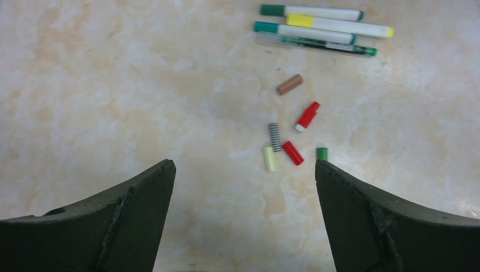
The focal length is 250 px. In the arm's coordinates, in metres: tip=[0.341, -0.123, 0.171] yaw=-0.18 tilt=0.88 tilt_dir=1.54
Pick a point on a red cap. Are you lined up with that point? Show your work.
Red cap: at (290, 150)
Spot straight below the gripper: (266, 152)
Gap right in the picture ≈ 0.029 m
Gap up in the picture ≈ 0.002 m
Picture right, in the arm's axes = (cos(yaw), sin(yaw)) = (cos(-0.18), sin(-0.18)) = (0.984, -0.179)
Picture up, in the arm's axes = (-sin(yaw), cos(yaw)) = (0.179, 0.984)
Move = gap right × picture right + gap up × picture up = 0.029 × (0.984, -0.179) + 0.002 × (0.179, 0.984) = (0.029, -0.003) m
Target = tip + move = (0.341, -0.123) + (0.029, -0.003) = (0.370, -0.126) m
Distance to move = √(0.029² + (-0.003)²) = 0.029 m
Lined up (within 0.02 m)? 0.029 ≥ 0.02, so no
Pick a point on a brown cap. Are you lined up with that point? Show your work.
Brown cap: at (294, 82)
Spot straight below the gripper: (266, 152)
Gap right in the picture ≈ 0.034 m
Gap up in the picture ≈ 0.083 m
Picture right, in the arm's axes = (cos(yaw), sin(yaw)) = (cos(-0.18), sin(-0.18)) = (0.984, -0.179)
Picture up, in the arm's axes = (-sin(yaw), cos(yaw)) = (0.179, 0.984)
Move = gap right × picture right + gap up × picture up = 0.034 × (0.984, -0.179) + 0.083 × (0.179, 0.984) = (0.048, 0.076) m
Target = tip + move = (0.341, -0.123) + (0.048, 0.076) = (0.389, -0.047) m
Distance to move = √(0.048² + 0.076²) = 0.090 m
Lined up (within 0.02 m)? 0.090 ≥ 0.02, so no
